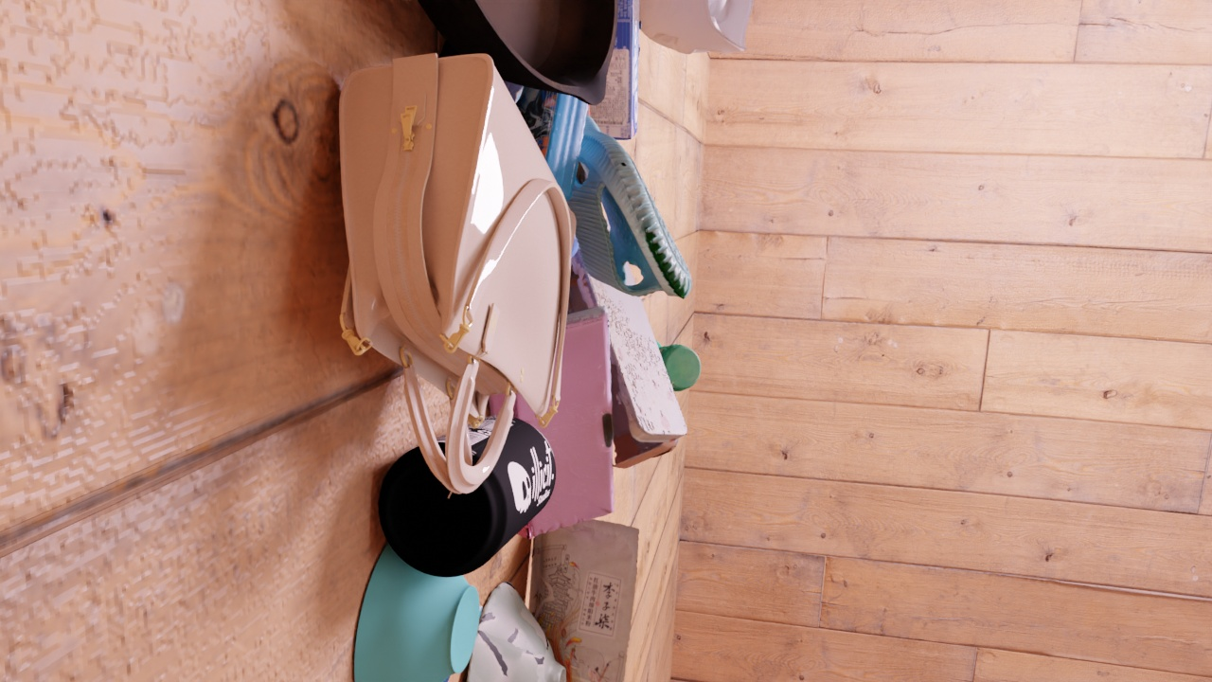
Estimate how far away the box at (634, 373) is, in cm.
81.8
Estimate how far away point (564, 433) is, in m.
0.694
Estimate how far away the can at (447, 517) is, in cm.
56.9
